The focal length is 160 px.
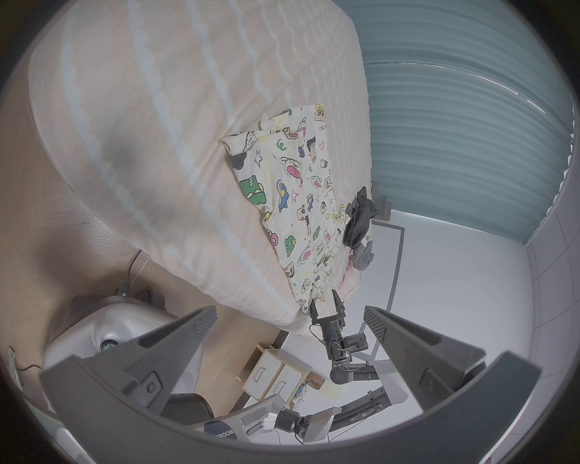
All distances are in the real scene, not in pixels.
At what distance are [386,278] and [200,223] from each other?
5.381ft

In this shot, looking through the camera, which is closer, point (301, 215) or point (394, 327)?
point (394, 327)

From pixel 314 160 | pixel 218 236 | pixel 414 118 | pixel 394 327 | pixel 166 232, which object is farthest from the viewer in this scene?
pixel 414 118

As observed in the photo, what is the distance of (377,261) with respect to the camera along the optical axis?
147.6 centimetres

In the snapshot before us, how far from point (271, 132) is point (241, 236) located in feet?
0.562

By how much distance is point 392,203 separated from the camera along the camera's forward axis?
1813mm

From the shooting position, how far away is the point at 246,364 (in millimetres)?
1058

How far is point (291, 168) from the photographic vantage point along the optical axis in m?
0.277

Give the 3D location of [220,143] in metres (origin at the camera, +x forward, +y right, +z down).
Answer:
(0.163, -0.083, -0.107)

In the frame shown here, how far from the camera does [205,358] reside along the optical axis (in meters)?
0.729

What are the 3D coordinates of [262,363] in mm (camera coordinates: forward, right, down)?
(987, -205, 1016)

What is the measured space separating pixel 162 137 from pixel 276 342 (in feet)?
5.498

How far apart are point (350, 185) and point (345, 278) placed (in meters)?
0.649

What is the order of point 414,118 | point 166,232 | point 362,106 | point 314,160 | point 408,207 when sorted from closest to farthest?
point 166,232 < point 314,160 < point 362,106 < point 414,118 < point 408,207

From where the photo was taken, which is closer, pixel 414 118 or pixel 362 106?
pixel 362 106

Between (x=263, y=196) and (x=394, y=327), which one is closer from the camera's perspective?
(x=394, y=327)

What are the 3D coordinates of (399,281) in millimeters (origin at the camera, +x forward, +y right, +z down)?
(1290, 1069, 479)

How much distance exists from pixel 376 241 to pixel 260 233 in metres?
1.717

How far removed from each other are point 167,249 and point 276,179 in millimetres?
185

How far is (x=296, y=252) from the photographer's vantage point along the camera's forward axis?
371mm

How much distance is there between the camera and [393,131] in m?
1.147

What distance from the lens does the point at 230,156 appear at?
169mm

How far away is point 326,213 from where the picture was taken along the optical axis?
0.510 metres
